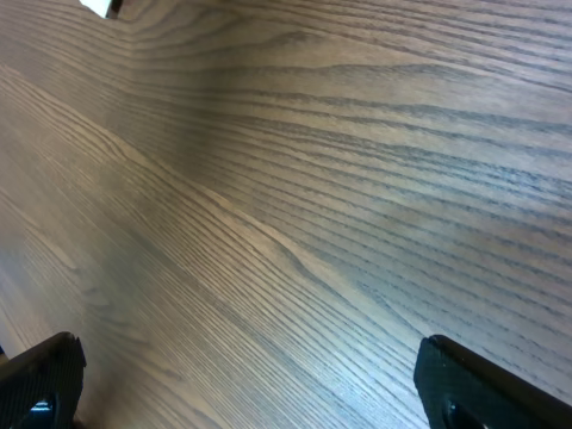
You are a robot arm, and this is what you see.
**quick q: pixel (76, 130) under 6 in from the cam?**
nope

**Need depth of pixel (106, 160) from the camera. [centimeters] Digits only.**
35.3

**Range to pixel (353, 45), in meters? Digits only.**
0.212

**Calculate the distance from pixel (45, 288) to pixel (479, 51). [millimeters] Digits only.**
504

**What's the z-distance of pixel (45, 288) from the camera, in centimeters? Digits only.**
45.6

